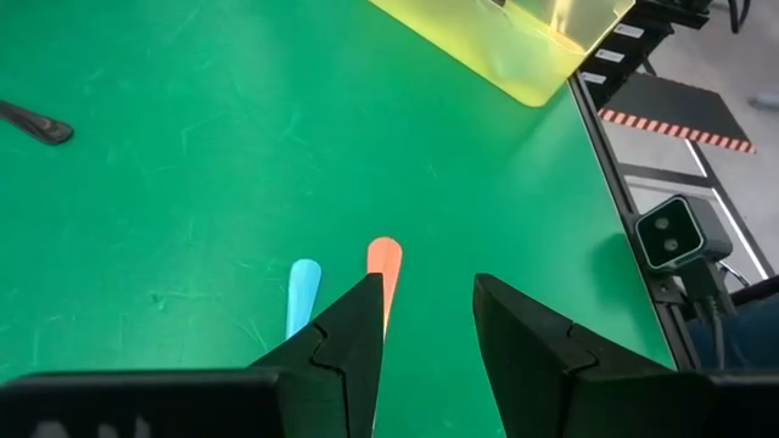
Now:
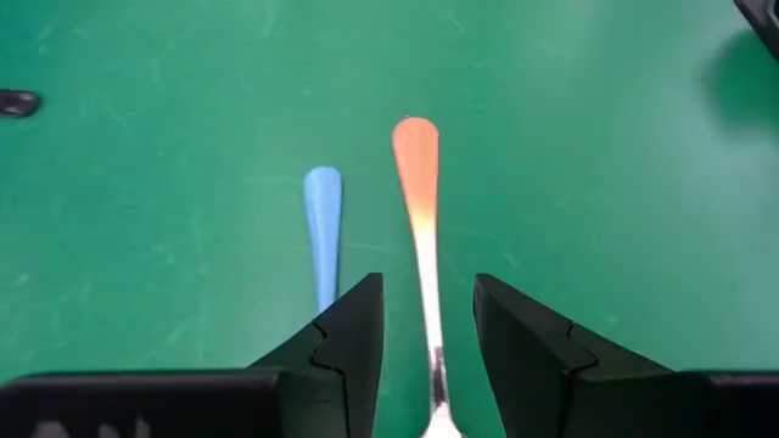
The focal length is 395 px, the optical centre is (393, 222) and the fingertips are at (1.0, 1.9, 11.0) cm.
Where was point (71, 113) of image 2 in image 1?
[99, 154]
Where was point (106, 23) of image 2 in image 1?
[149, 84]
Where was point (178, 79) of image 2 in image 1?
[202, 152]
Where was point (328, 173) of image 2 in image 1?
[312, 265]
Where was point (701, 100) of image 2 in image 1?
[586, 277]
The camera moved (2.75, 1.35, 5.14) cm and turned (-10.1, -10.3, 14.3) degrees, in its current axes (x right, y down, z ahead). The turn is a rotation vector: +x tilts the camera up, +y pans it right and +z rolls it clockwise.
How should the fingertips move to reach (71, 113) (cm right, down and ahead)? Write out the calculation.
In image 1: (99, 154)
Lens distortion: small
Corrected for the turn = (99, 154) rotated by (10.1, 10.3, -14.3) degrees = (176, 154)
Parallax in x = 176 − 71 = 105 px
Pixels from centre = 176 − 393 = -217 px
Depth = (focal length × move right − pixels from centre × move ahead) / parallax = (395 × 2.75 − (-217) × 5.14) / 105 = (1086.25 − (-1115.38)) / 105 = 2201.63 / 105 = 21.0 cm
Right of the camera ≈ -17.4 cm
Down from the camera ≈ -5.9 cm
Offset = (right, down, depth) − fingertips = (-17.4, -5.9, 21.0) − (1.0, 1.9, 11.0) = (-18.4, -7.8, 10.0) cm
Between the fingers? no
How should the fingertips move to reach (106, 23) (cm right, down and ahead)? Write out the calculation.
In image 1: (149, 84)
Lens distortion: small
Corrected for the turn = (149, 84) rotated by (10.1, 10.3, -14.3) degrees = (193, 75)
Parallax in x = 193 − 106 = 87 px
Pixels from centre = 193 − 393 = -200 px
Depth = (focal length × move right − pixels from centre × move ahead) / parallax = (395 × 2.75 − (-200) × 5.14) / 87 = (1086.25 − (-1028)) / 87 = 2114.25 / 87 = 24.3 cm
Right of the camera ≈ -17.9 cm
Down from the camera ≈ -12.4 cm
Offset = (right, down, depth) − fingertips = (-17.9, -12.4, 24.3) − (1.0, 1.9, 11.0) = (-18.9, -14.3, 13.3) cm
Between the fingers? no
